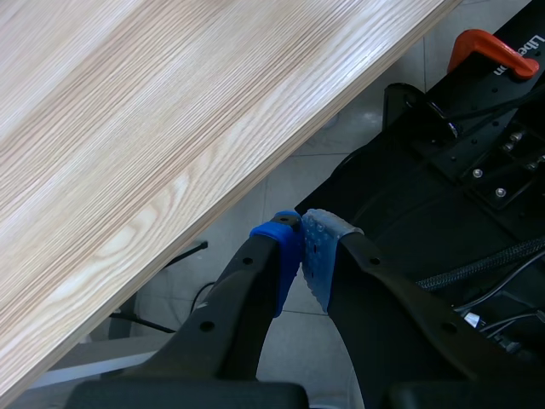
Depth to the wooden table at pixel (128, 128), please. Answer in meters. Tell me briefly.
The camera is 0.256 m from the wooden table at pixel (128, 128).
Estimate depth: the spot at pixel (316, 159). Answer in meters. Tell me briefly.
Roughly 0.950 m from the viewpoint.
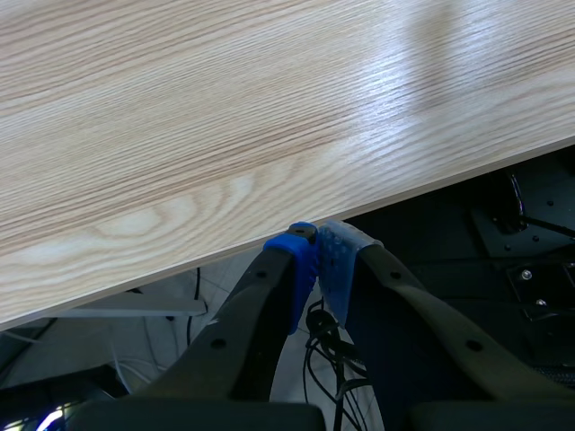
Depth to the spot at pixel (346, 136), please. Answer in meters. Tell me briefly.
The camera is 0.183 m from the spot at pixel (346, 136).
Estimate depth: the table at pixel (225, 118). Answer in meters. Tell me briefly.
Roughly 0.194 m from the viewpoint.
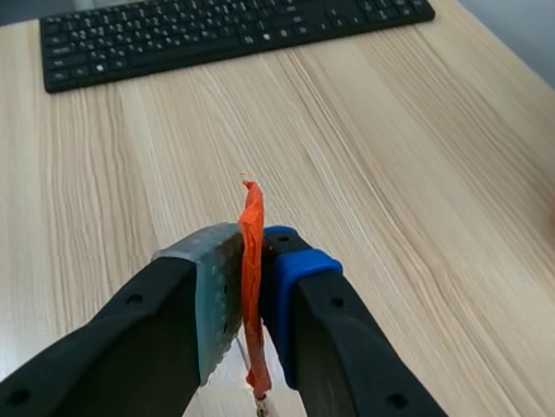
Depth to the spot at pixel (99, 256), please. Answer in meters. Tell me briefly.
The camera is 0.378 m from the spot at pixel (99, 256).
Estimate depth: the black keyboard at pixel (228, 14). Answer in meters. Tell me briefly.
Roughly 0.550 m from the viewpoint.
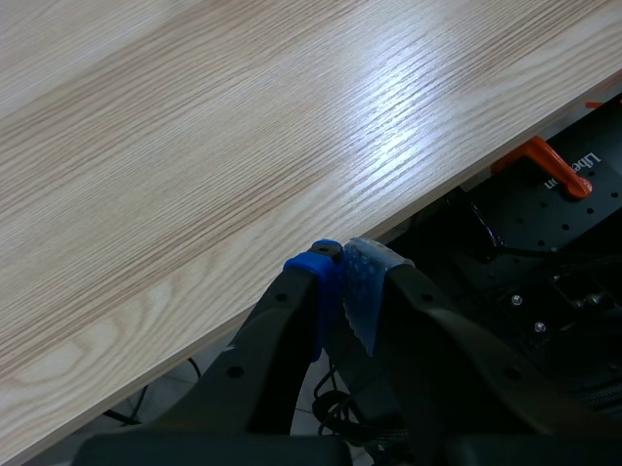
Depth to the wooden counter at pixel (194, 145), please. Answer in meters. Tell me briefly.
The camera is 0.218 m from the wooden counter at pixel (194, 145).
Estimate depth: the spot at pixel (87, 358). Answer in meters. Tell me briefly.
Roughly 0.184 m from the viewpoint.
